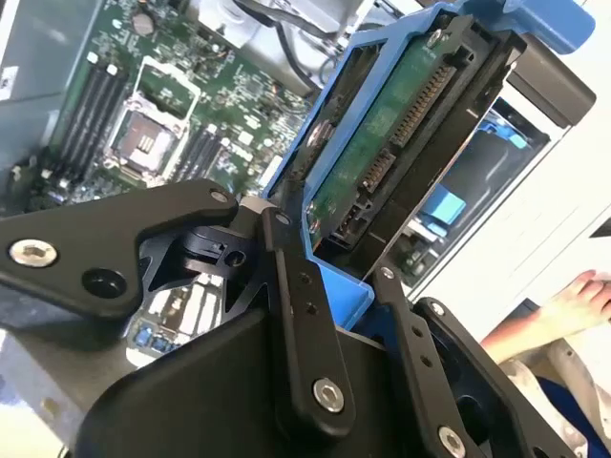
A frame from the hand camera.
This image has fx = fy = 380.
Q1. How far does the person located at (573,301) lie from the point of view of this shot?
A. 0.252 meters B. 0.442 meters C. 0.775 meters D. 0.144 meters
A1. C

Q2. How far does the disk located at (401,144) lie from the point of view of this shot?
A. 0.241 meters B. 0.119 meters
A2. B

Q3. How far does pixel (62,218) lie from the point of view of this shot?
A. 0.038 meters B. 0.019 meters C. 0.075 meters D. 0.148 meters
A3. C

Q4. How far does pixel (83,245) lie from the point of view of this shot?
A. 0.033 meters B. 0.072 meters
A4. B

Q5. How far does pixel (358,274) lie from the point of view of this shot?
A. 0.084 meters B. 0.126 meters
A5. B

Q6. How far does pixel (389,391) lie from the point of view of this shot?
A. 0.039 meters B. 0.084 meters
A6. B

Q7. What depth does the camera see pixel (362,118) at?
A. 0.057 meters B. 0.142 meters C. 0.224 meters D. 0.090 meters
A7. B

